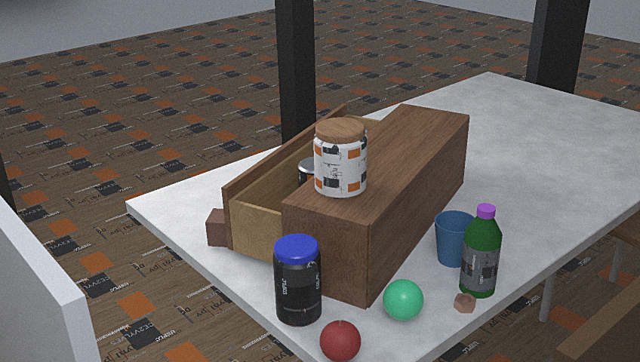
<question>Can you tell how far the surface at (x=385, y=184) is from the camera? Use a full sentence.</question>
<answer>From where the picture was taken, the surface at (x=385, y=184) is about 1089 millimeters away.</answer>
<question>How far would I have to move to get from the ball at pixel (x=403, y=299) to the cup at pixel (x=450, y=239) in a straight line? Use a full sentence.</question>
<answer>The segment joining the ball at pixel (x=403, y=299) and the cup at pixel (x=450, y=239) has a length of 182 millimeters.</answer>
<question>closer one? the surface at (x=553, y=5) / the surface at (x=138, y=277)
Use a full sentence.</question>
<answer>For the surface at (x=553, y=5) versus the surface at (x=138, y=277), closer to the camera is the surface at (x=553, y=5).</answer>
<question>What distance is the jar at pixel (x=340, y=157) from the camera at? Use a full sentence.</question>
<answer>The depth at the jar at pixel (x=340, y=157) is 1004 millimeters.</answer>
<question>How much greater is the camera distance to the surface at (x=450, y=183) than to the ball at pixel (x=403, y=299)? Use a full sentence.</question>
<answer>The surface at (x=450, y=183) is more remote from the camera than the ball at pixel (x=403, y=299) by 353 millimeters.</answer>
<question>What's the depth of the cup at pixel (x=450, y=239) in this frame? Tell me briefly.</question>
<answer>The depth of the cup at pixel (x=450, y=239) is 1111 millimeters.</answer>
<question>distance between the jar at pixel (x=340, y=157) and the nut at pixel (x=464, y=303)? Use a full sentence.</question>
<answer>A straight line from the jar at pixel (x=340, y=157) to the nut at pixel (x=464, y=303) would be 317 millimeters long.</answer>
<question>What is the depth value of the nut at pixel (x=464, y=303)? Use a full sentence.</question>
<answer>The camera is separated from the nut at pixel (x=464, y=303) by 1030 millimeters.</answer>
